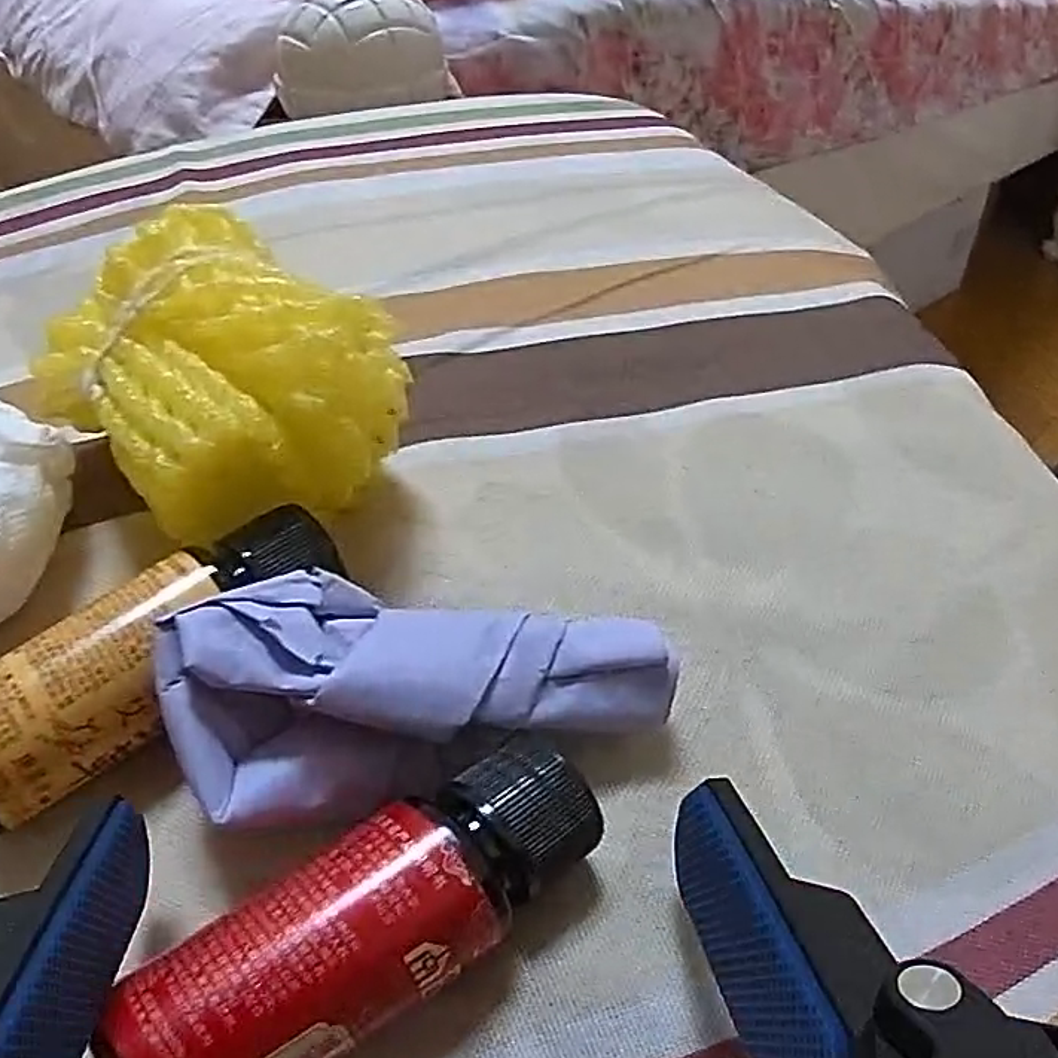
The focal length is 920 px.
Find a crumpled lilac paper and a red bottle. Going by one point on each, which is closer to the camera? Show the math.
Crumpled lilac paper: pixel (399, 686), depth ≈ 12.1 cm
Red bottle: pixel (347, 969), depth ≈ 9.9 cm
Comparison: 9.9 < 12.1
Closer to the camera: red bottle
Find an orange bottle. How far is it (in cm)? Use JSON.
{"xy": [79, 686], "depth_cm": 12.6}
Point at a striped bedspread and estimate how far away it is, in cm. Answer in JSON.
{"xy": [697, 500], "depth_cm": 17.3}
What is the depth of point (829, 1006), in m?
0.072
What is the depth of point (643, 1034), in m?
0.110
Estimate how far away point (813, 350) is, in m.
0.205
